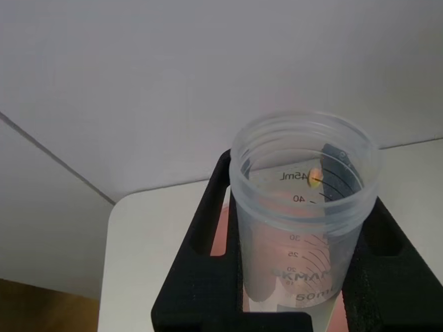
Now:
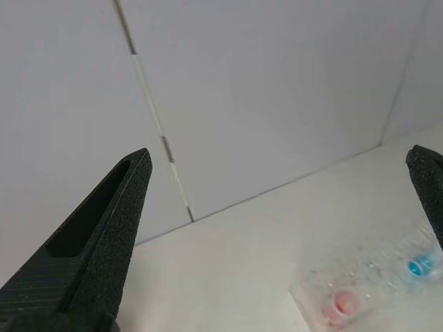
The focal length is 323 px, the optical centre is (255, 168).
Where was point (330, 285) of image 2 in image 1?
out of view
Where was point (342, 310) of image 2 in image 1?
out of view
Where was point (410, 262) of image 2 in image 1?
out of view
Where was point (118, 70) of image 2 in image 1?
out of view
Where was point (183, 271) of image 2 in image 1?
[433, 199]
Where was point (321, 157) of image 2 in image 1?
out of view
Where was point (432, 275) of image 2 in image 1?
out of view
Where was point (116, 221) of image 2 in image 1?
on the gripper
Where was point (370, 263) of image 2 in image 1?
out of view
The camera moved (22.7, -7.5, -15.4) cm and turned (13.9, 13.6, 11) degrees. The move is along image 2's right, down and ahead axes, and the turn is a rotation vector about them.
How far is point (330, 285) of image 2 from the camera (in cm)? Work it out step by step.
In image 1: out of view, so can't triangulate
Depth ≈ 48.0 cm
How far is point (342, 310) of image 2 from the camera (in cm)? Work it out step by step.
In image 1: out of view, so can't triangulate
Depth ≈ 45.4 cm
